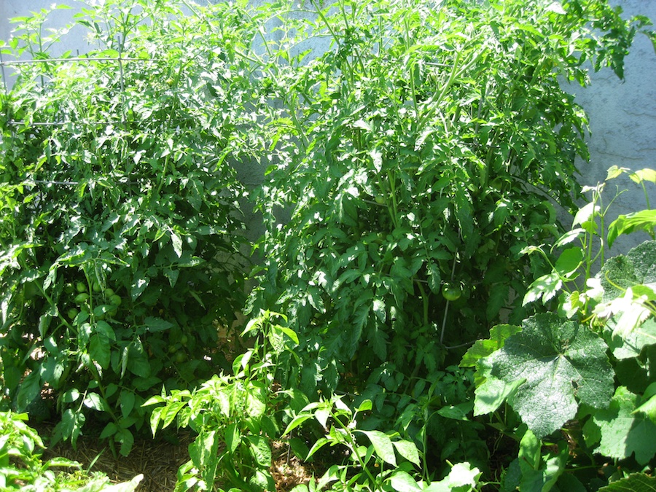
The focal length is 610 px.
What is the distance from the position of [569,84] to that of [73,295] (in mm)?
2410

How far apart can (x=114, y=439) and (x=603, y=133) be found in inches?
99.8

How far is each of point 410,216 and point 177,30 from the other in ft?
4.42

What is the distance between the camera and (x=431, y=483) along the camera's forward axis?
1.80 metres

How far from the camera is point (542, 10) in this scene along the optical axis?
2053mm

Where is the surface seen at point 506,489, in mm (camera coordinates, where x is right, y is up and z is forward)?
(544, -743, 1854)

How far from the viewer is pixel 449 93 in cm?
230

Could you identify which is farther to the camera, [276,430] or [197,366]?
[197,366]

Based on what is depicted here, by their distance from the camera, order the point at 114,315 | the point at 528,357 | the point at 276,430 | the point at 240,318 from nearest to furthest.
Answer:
1. the point at 528,357
2. the point at 276,430
3. the point at 114,315
4. the point at 240,318

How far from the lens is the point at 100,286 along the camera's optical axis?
7.95ft

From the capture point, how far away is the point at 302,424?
2451 millimetres

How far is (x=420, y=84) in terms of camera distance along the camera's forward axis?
2.10m

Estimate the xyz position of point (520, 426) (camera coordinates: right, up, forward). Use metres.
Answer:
(0.61, -0.57, 1.91)

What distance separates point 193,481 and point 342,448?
0.70 metres

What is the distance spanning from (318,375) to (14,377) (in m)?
1.38

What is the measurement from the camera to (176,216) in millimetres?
2521

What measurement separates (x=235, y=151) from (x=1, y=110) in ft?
3.42

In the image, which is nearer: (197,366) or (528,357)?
(528,357)

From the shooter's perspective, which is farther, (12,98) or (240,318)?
(240,318)

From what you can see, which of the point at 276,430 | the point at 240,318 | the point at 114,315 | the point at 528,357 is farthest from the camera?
the point at 240,318

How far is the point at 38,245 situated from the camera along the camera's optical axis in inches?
97.7

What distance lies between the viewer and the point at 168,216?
2.66m

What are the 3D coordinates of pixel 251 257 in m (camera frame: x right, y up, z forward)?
(-0.44, -0.07, 3.53)
